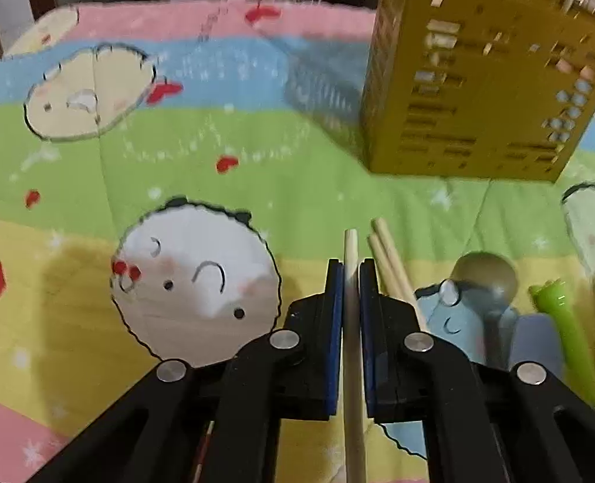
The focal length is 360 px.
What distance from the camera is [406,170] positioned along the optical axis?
22.2 cm

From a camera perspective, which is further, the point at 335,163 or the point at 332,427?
the point at 335,163

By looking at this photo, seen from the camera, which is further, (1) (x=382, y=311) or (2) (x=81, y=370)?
(2) (x=81, y=370)

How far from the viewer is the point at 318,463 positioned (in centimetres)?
13.7

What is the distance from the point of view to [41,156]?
0.725 feet

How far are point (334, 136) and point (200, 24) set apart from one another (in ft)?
0.739

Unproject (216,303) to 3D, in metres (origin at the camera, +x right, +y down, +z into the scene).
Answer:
(-0.041, 0.032, 0.178)

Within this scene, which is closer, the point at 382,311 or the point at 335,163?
the point at 382,311

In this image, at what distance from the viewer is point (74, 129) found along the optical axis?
239 millimetres

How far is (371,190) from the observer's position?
0.218 m

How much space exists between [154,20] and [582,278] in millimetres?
474

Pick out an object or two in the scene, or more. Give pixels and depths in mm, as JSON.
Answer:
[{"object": "metal spoon", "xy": [485, 278], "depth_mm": 180}, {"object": "single chopstick", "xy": [353, 395], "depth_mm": 107}, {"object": "yellow holder", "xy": [485, 67], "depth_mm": 157}, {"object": "green-handled utensil", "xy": [567, 325], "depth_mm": 155}, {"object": "quilt", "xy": [56, 173], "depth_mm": 215}]

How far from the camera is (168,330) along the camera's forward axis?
0.556 ft

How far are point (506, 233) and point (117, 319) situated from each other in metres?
0.228

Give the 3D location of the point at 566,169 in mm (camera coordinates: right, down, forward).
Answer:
(214, -50, 228)

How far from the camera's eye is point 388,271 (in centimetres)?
18.7

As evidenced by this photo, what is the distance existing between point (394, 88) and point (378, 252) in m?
0.089

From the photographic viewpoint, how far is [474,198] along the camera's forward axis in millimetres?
214
